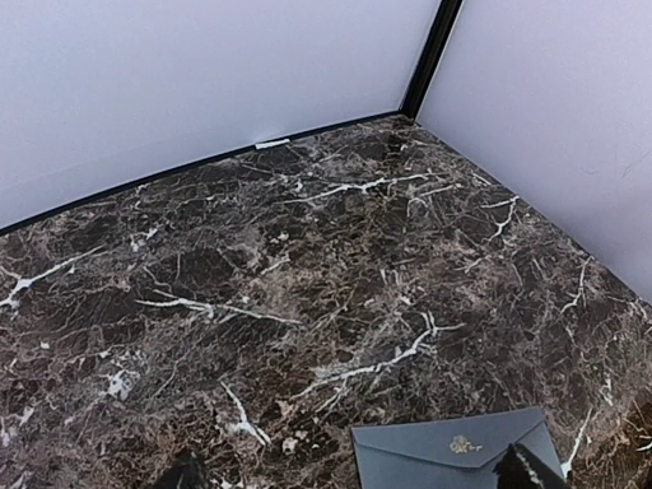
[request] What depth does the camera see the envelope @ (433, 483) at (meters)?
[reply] Approx. 0.339 meters.
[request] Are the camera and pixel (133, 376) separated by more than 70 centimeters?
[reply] No.
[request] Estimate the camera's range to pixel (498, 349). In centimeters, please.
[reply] Approx. 47.6 centimeters.
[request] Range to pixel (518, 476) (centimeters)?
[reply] Approx. 7.9 centimeters.
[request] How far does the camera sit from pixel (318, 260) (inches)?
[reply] Approx. 20.2 inches.
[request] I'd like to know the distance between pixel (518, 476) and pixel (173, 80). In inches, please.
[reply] Approx. 21.7 inches.
